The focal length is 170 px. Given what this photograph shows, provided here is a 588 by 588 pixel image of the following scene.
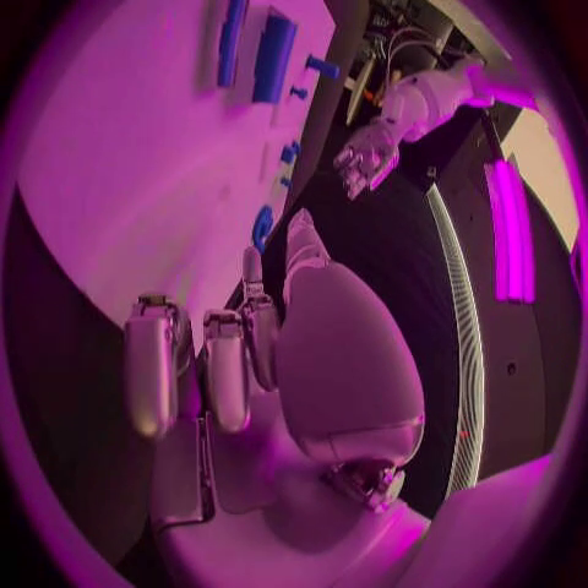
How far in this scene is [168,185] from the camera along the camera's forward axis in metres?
0.09

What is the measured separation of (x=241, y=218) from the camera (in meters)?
0.23

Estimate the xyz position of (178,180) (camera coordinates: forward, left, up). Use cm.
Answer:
(9.2, 8.0, 6.5)

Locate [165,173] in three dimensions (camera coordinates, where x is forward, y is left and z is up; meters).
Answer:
(0.079, 0.081, 0.063)

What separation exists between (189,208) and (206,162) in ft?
0.11

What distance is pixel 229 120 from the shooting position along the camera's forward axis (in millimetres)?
107

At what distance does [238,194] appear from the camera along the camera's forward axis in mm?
185

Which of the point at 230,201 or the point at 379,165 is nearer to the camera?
the point at 230,201

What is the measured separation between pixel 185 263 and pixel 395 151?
1.277ft

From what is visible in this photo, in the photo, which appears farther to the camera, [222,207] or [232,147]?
[222,207]

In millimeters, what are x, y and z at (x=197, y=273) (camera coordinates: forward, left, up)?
(171, 105, 18)

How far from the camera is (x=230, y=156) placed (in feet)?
0.44

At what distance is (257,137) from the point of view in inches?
6.21

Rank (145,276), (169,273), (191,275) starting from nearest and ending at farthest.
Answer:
1. (145,276)
2. (169,273)
3. (191,275)

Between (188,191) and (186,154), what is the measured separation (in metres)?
0.03

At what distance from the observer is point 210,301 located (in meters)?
0.23

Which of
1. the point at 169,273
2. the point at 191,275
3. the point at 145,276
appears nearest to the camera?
the point at 145,276

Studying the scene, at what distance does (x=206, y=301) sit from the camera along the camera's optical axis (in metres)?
0.22

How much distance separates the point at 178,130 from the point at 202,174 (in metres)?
0.04

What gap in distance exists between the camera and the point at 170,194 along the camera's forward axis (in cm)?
9.1

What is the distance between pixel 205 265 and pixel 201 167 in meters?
0.10

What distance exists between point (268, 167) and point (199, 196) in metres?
0.14

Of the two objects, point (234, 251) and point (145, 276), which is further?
point (234, 251)
